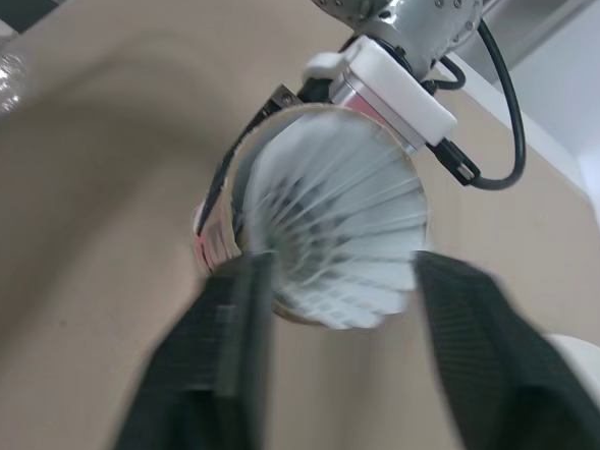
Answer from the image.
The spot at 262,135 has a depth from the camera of 12.9 centimetres.
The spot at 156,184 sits 25.0 centimetres from the camera.
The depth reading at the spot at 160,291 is 22.5 centimetres.
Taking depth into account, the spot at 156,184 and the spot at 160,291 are 6.8 centimetres apart.
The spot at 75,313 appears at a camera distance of 19.6 centimetres.
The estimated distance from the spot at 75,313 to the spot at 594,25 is 110.3 centimetres.
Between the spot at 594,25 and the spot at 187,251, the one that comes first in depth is the spot at 187,251.
